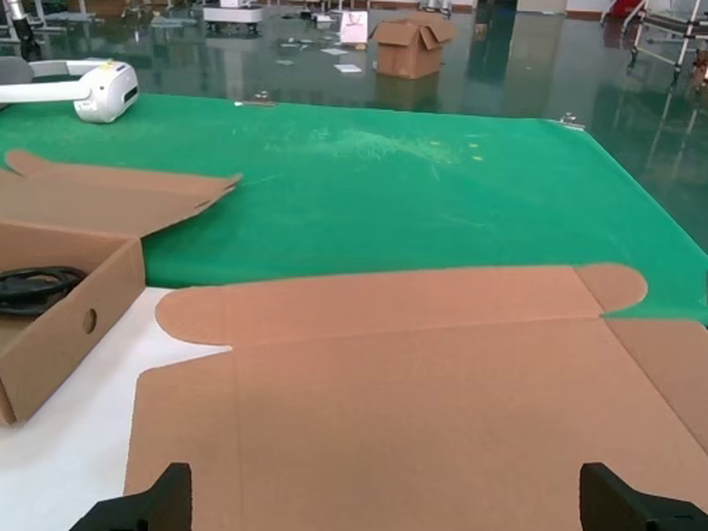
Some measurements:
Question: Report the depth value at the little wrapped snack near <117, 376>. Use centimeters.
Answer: I don't see a little wrapped snack.

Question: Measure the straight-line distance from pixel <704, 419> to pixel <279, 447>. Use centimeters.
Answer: Best guess: 26.8 cm.

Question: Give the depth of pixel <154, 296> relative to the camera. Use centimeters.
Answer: About 48.6 cm from the camera.

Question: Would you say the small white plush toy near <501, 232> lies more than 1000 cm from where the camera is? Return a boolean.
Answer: I can't answer that: there isn't a small white plush toy in the photo.

